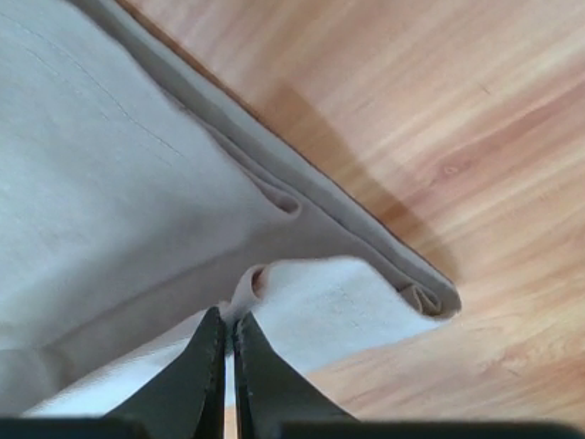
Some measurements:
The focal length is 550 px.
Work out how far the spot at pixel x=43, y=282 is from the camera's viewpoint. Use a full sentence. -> The estimated depth of the spot at pixel x=43, y=282 from the camera is 21.1cm.
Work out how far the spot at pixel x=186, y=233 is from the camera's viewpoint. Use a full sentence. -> The estimated depth of the spot at pixel x=186, y=233 from the camera is 18.6cm.
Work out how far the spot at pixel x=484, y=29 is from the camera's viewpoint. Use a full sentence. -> The estimated depth of the spot at pixel x=484, y=29 from the camera is 13.8cm.
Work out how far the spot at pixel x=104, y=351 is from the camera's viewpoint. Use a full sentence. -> The estimated depth of the spot at pixel x=104, y=351 from the camera is 23.2cm.
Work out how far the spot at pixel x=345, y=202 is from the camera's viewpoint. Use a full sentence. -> The estimated depth of the spot at pixel x=345, y=202 from the camera is 17.8cm.
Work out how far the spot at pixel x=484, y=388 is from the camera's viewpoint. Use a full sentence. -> The estimated depth of the spot at pixel x=484, y=388 from the camera is 26.0cm.
